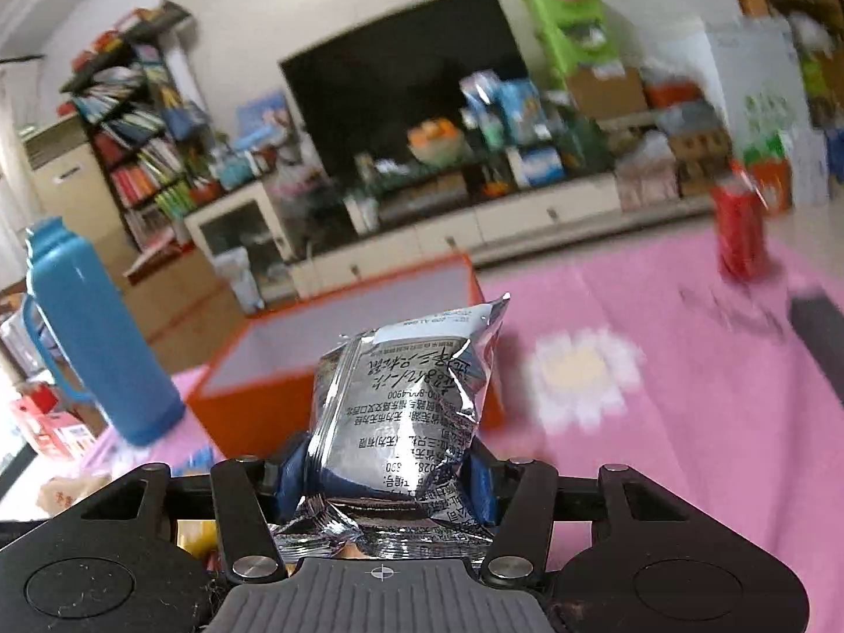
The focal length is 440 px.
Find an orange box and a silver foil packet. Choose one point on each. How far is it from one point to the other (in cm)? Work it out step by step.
Orange box: pixel (254, 393), depth ≈ 36.6 cm
Silver foil packet: pixel (399, 409), depth ≈ 11.8 cm
Difference across the image ≈ 12.4 cm
Depth difference = 36.6 − 11.8 = 24.8 cm
Straight-line distance = √(difference across the image² + depth difference²) = √(12.4² + 24.8²) = 27.7 cm
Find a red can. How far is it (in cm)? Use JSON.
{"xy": [739, 203], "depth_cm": 32.7}
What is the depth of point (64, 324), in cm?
49.3
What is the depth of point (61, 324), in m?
0.491
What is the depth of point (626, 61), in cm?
125.5
